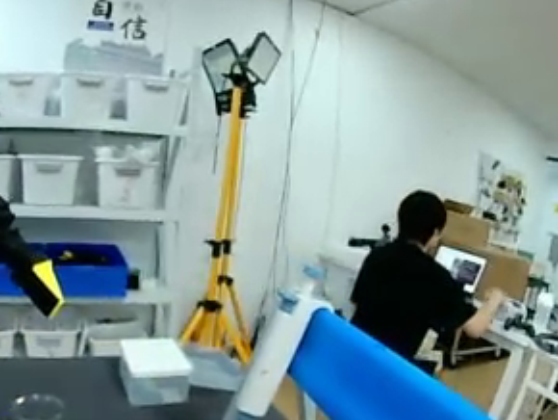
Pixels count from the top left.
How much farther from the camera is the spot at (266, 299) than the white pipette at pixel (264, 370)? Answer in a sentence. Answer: The depth of the spot at (266, 299) exceeds that of the white pipette at pixel (264, 370) by 2.47 m.
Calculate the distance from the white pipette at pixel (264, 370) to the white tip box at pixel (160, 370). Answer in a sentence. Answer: In the real scene, the white pipette at pixel (264, 370) and the white tip box at pixel (160, 370) are separated by 0.32 m, point to point.
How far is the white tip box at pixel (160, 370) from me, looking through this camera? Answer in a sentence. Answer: In camera coordinates, the white tip box at pixel (160, 370) has a depth of 0.59 m.
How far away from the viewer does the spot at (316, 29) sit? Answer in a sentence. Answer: The estimated depth of the spot at (316, 29) from the camera is 2.89 m.
